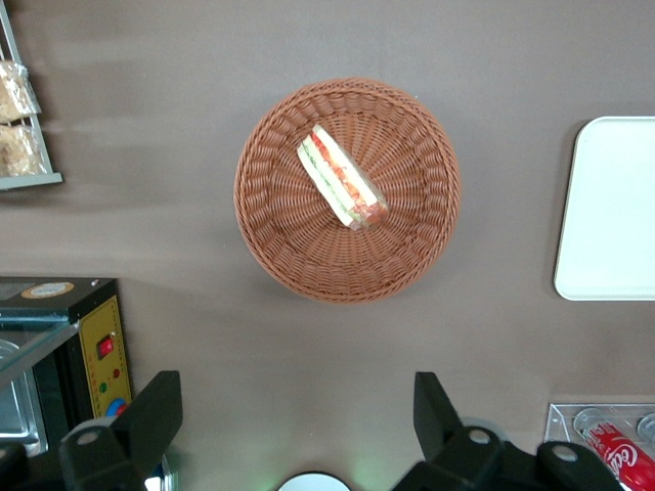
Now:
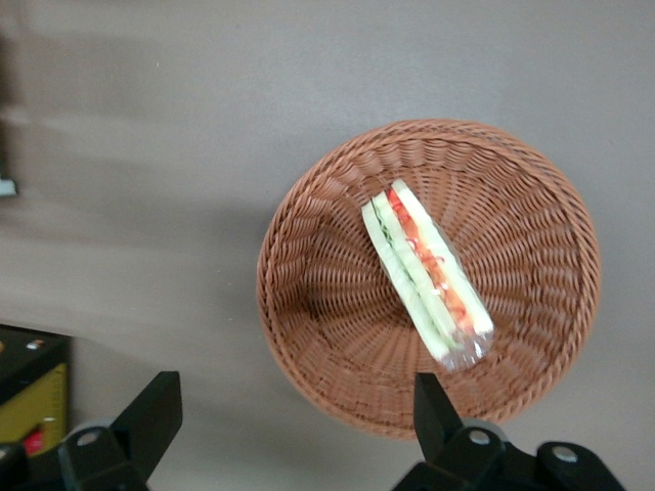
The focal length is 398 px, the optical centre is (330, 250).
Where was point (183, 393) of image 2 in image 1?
[202, 306]
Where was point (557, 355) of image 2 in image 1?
[442, 225]
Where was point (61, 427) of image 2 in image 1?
[121, 342]
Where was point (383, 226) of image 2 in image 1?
[310, 157]
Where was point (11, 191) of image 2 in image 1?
[59, 180]
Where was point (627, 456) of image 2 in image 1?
[519, 298]
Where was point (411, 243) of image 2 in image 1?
[327, 162]
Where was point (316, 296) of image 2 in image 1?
[279, 216]
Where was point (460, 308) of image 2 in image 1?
[356, 193]
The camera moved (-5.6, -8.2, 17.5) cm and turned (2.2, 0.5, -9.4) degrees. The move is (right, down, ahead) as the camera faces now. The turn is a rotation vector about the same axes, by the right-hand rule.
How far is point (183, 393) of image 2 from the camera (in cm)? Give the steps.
Same point in image 1: (202, 306)
Lens distortion: small
Without the rotation = (202, 306) rotated by (-2.2, -0.5, 9.4) degrees = (189, 300)
Disparity in y = 300 - 393 = -93 px
Pixels from centre = 300 - 250 = 50 px
Depth = (focal length * move down - pixels from centre * move ahead) / disparity = (398 * (-8.2) - 50 * 17.5) / (-93) = (-3263.6 - 875) / (-93) = -4138.6 / (-93) = 44.5 cm
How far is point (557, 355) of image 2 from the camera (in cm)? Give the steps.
Same point in image 1: (442, 225)
Lens distortion: small
Without the rotation = (442, 225) rotated by (-2.2, -0.5, 9.4) degrees = (440, 259)
Disparity in x = 440 - 557 = -117 px
Pixels from centre = 440 - 330 = 110 px
Depth = (focal length * move right - pixels from centre * move ahead) / disparity = (398 * (-5.6) - 110 * 17.5) / (-117) = (-2228.8 - 1925) / (-117) = -4153.8 / (-117) = 35.5 cm
